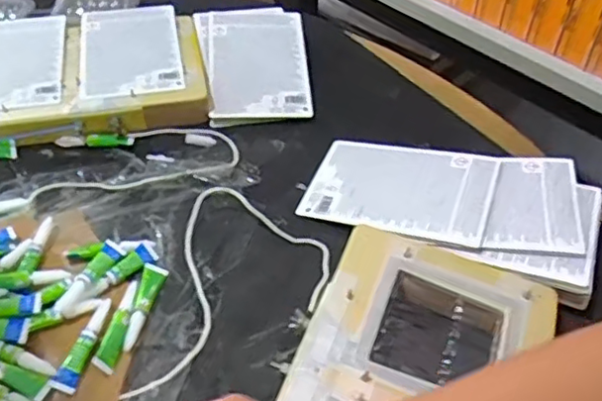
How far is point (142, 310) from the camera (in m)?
0.519
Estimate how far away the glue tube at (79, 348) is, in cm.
49.4
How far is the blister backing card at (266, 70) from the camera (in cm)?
74.3
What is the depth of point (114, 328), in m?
0.506
